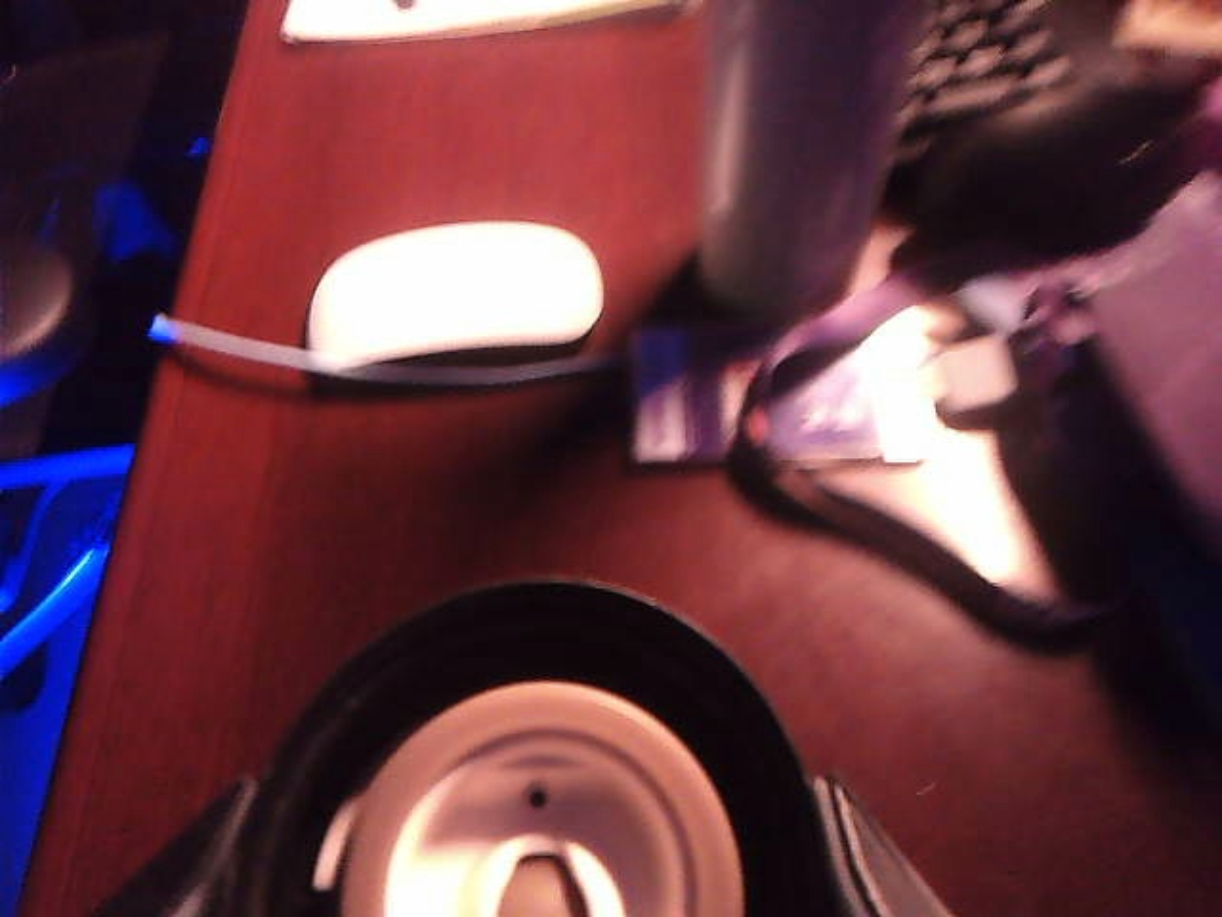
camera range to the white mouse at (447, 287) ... 34.1 cm.
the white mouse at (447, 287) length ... 11.6 cm.
